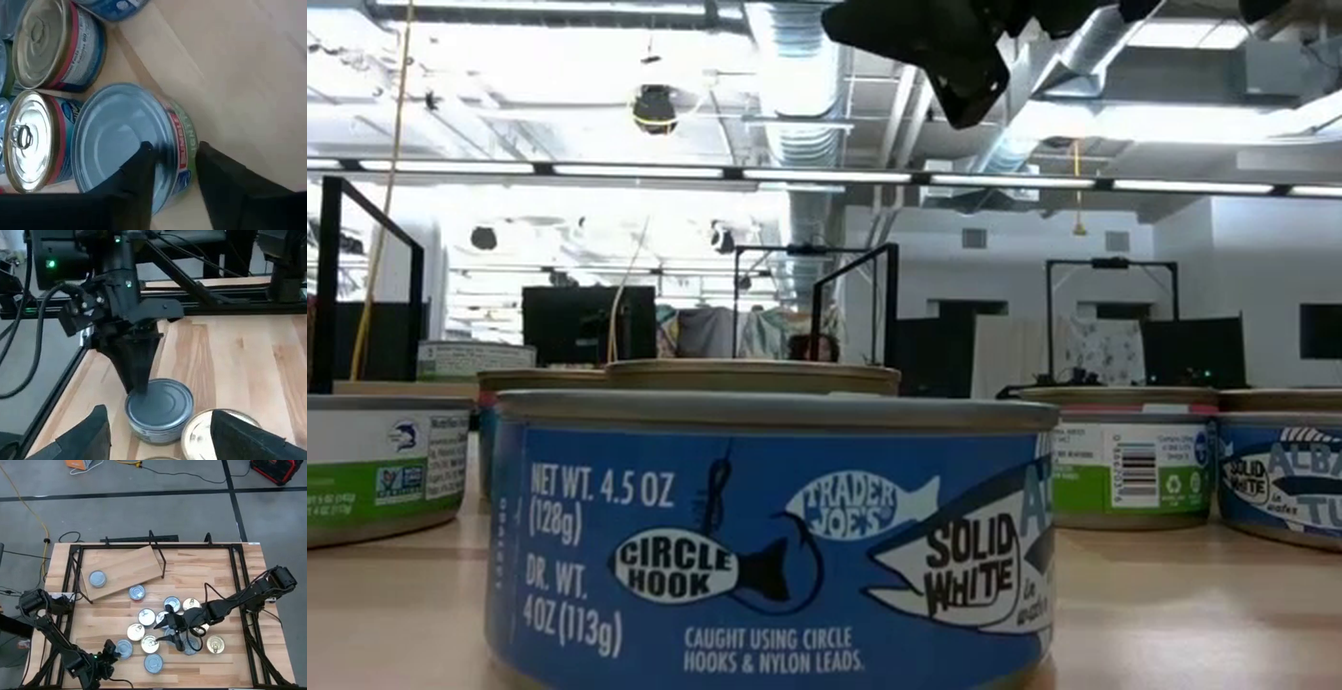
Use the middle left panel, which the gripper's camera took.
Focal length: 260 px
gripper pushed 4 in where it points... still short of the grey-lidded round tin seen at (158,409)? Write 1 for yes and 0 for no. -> 1
